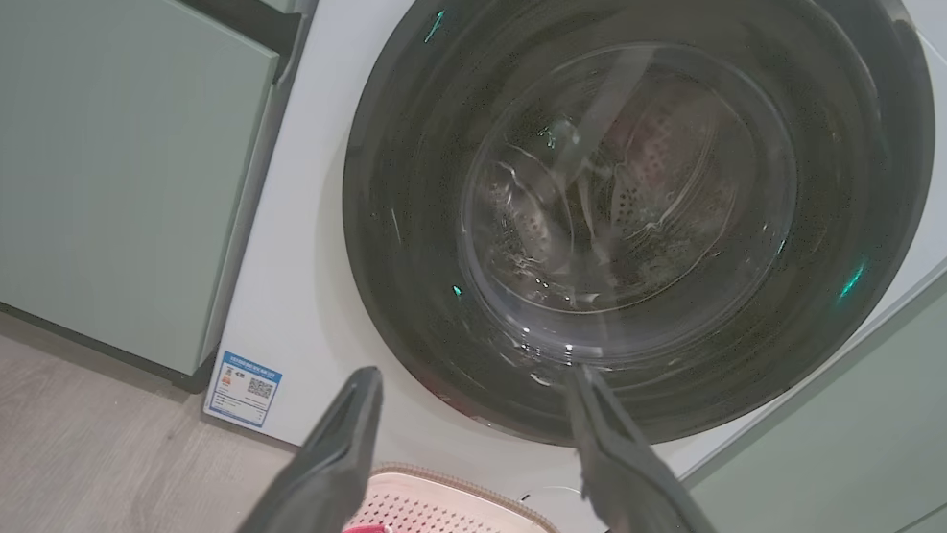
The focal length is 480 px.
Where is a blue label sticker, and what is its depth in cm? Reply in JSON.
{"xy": [244, 392], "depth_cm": 58.4}
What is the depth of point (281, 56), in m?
0.367
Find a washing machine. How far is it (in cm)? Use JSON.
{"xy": [645, 183], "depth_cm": 44.1}
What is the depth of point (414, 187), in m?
0.402
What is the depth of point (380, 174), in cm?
38.7
